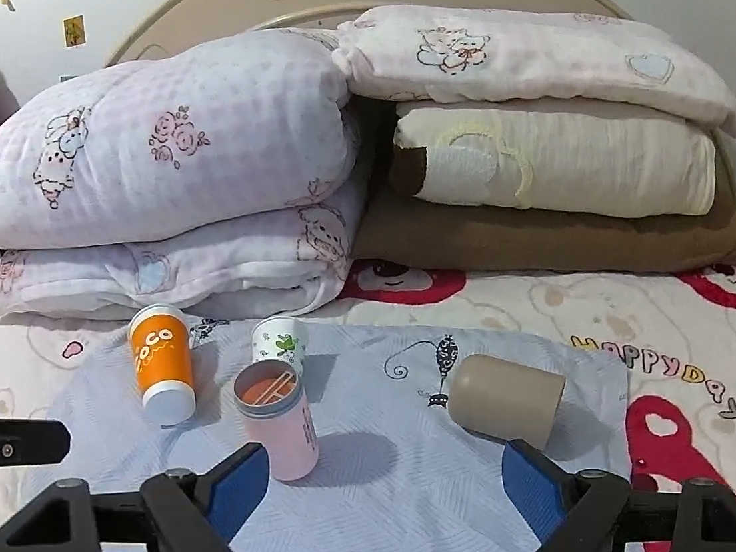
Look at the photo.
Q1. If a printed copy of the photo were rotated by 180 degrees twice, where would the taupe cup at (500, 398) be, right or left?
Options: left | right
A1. right

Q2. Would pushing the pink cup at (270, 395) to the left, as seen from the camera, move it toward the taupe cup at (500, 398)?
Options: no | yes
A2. no

